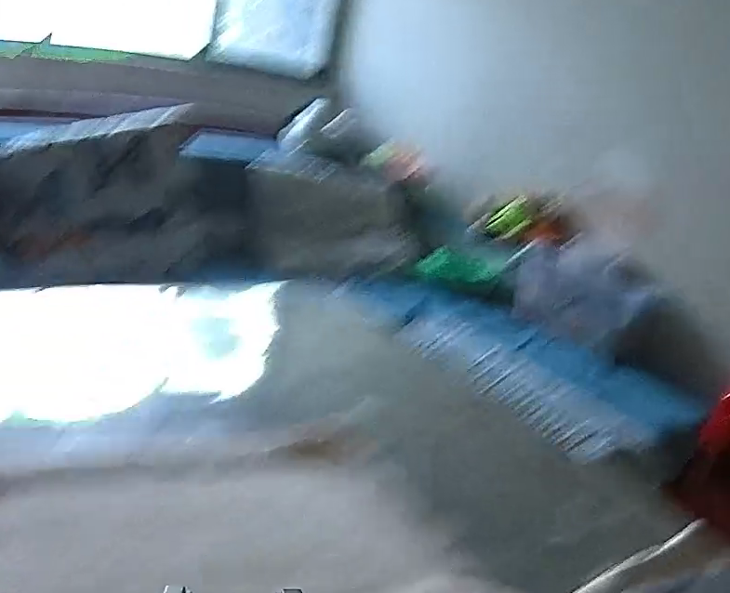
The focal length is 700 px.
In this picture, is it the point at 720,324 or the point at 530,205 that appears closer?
the point at 720,324

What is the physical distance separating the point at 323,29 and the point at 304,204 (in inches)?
55.12

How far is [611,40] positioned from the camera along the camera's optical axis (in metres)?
2.26

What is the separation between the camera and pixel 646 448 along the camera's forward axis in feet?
4.99

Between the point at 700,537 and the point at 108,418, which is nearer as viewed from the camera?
the point at 108,418

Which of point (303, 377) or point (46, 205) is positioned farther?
point (46, 205)

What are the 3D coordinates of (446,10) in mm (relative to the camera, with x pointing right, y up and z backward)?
(391, 1241, -2798)

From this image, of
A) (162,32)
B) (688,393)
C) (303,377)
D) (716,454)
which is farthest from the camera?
(162,32)

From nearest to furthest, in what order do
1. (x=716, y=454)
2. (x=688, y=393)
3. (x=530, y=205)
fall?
(x=716, y=454)
(x=688, y=393)
(x=530, y=205)

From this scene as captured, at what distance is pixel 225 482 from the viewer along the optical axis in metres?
0.39

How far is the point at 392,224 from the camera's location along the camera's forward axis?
2.53 metres

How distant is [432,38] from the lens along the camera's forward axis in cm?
286.5

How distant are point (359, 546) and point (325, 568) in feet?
0.10

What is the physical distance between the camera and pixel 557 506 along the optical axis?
47.5cm

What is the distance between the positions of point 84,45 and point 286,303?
2334 mm

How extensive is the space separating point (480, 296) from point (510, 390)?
640 mm

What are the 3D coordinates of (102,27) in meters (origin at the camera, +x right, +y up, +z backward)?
(-1.023, 1.177, -2.602)

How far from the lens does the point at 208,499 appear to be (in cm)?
36.7

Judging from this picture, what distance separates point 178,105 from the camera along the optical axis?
109.42 inches

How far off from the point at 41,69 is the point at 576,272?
2044 mm

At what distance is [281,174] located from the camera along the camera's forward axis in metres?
2.29

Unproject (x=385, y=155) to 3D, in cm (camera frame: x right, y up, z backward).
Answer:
(9.5, 57.1, -276.4)

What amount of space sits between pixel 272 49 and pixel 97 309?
2.79 metres
